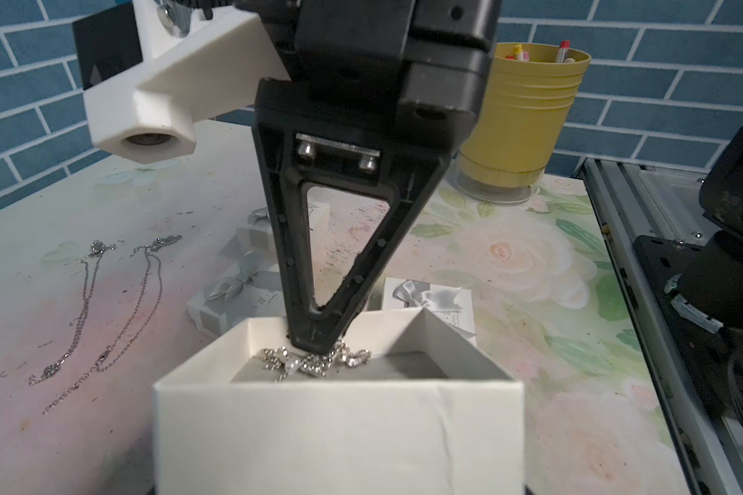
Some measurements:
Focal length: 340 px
How far am I from the open jewelry box seen at (334, 442), measured at the fingertips, in centimeters? Leave out the unit.
Answer: 4.5
